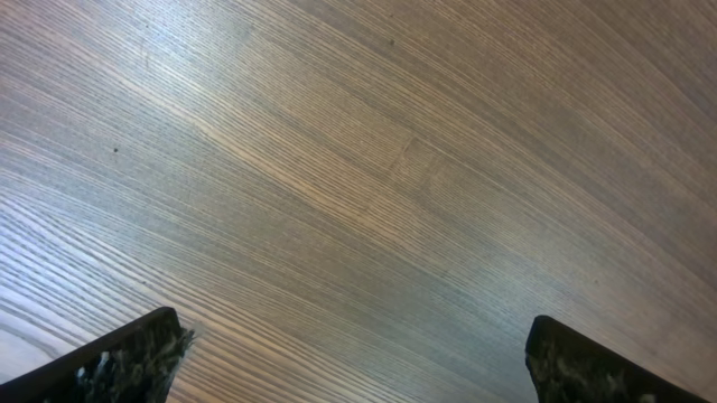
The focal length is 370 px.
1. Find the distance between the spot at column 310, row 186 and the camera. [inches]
The depth is 12.8in.
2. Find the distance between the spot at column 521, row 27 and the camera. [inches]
The depth is 12.9in.
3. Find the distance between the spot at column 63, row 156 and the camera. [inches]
The depth is 11.5in.
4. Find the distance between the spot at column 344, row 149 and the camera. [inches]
The depth is 12.8in.
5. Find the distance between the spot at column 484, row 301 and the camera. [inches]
The depth is 14.7in.
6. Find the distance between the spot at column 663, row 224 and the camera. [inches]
The depth is 15.3in.
